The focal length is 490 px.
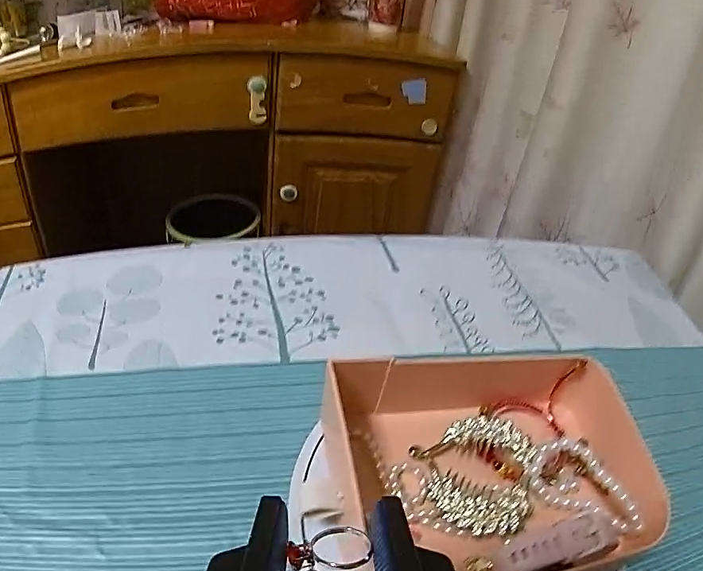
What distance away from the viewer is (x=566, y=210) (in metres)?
0.67

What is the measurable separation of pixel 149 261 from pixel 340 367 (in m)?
0.21

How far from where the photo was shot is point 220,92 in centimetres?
81.1

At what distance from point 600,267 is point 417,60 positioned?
0.56 m

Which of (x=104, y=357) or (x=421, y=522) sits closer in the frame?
(x=421, y=522)

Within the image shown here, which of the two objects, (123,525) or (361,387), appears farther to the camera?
(361,387)

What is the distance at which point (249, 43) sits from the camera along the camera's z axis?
0.77 metres

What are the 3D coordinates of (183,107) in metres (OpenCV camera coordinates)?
(-0.293, -0.334, 0.813)

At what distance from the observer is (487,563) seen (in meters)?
0.21

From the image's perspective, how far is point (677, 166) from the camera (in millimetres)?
475

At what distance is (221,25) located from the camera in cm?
89.4

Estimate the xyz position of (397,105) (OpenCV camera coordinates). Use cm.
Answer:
(8.8, -34.6, 88.9)

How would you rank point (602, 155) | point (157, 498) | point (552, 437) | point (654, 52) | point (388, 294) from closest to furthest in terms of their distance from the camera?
point (157, 498)
point (552, 437)
point (388, 294)
point (654, 52)
point (602, 155)

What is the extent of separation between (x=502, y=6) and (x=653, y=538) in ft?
2.70

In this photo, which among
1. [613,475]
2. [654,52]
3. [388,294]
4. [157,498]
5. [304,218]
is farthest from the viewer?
[304,218]

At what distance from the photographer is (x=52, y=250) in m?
0.96

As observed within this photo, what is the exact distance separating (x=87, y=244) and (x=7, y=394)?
1.01m

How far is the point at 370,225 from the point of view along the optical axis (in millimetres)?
1047

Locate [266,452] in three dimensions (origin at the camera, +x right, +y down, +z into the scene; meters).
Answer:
(-0.047, 0.091, 0.254)

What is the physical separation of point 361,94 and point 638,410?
2.391ft

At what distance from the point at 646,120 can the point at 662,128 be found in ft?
0.09

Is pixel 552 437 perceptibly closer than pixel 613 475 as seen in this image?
No

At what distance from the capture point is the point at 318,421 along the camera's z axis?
27.5 cm
